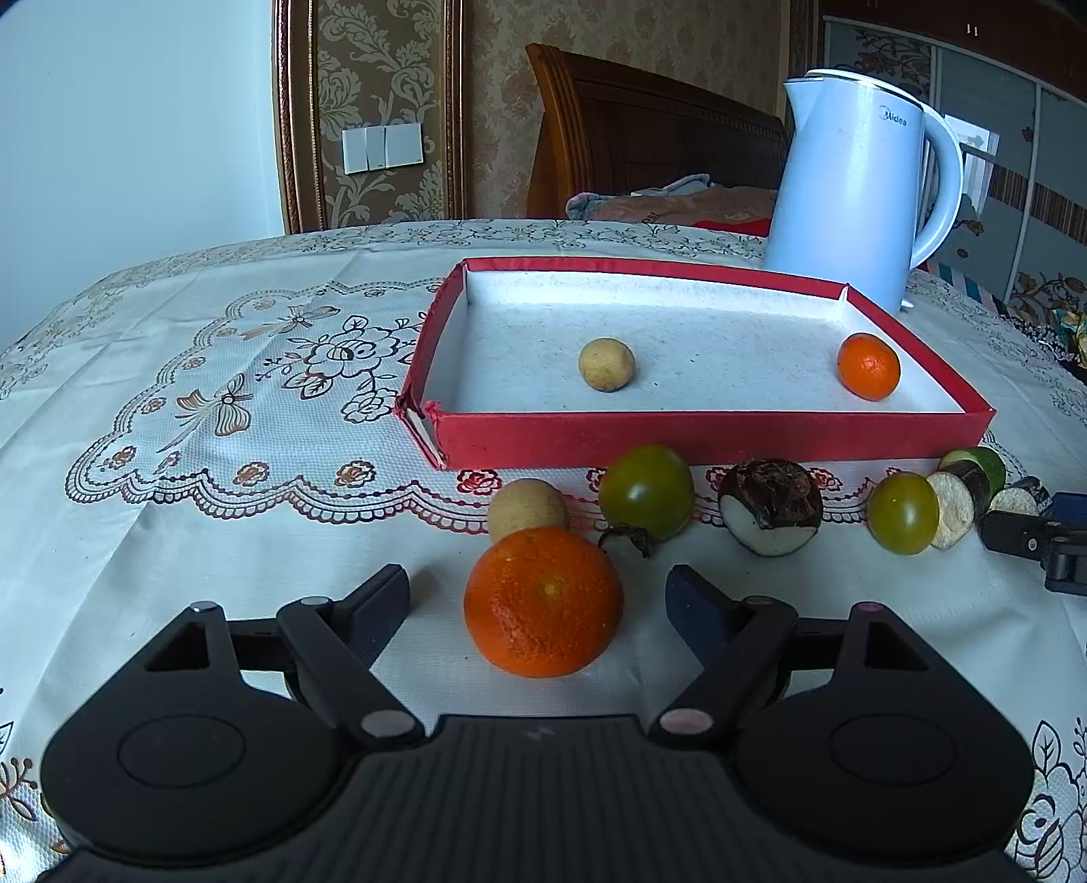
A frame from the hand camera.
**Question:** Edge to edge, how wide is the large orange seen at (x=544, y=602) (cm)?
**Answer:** 4.2 cm, roughly.

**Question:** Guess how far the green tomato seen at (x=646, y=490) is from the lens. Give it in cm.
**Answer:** The camera is 16.7 cm from the green tomato seen at (x=646, y=490).

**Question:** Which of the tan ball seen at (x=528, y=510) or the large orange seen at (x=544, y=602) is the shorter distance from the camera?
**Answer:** The large orange is in front.

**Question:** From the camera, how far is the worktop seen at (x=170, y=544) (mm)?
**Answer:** About 165 mm from the camera.

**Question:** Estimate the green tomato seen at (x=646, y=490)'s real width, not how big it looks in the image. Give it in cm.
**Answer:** The green tomato seen at (x=646, y=490): about 3.4 cm.

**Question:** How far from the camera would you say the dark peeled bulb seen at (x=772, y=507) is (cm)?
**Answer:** Estimated at 16.5 cm.

